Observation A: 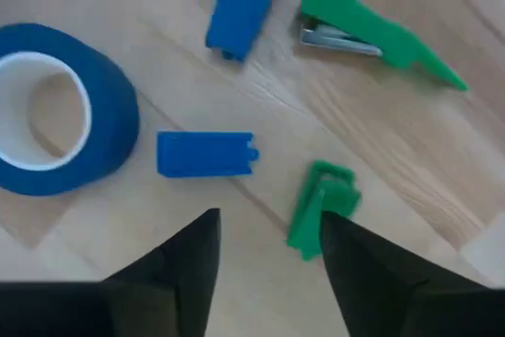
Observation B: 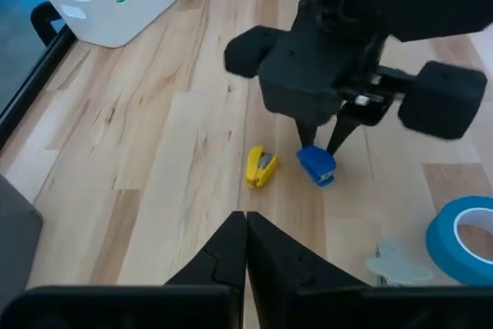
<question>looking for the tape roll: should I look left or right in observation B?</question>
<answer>right</answer>
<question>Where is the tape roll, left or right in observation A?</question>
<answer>left</answer>
